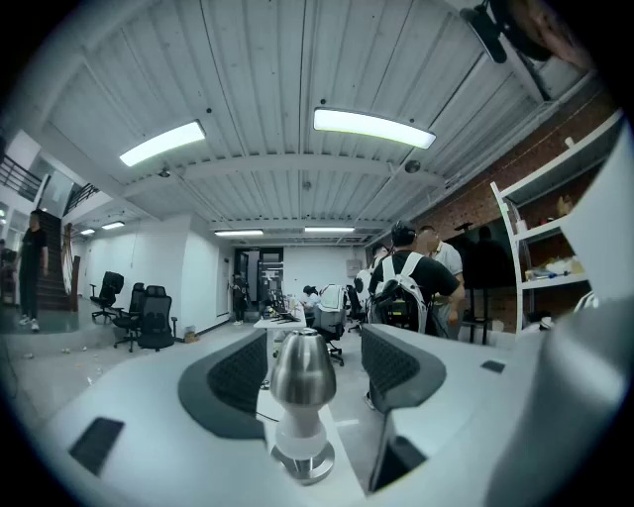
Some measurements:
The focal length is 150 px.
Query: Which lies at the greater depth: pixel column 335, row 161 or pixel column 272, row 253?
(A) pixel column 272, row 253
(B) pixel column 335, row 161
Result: (A)
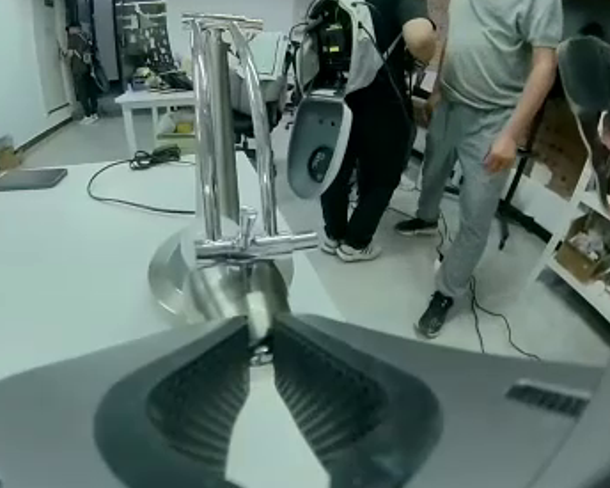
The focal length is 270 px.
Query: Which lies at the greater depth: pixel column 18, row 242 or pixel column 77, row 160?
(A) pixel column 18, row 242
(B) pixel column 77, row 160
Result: (B)
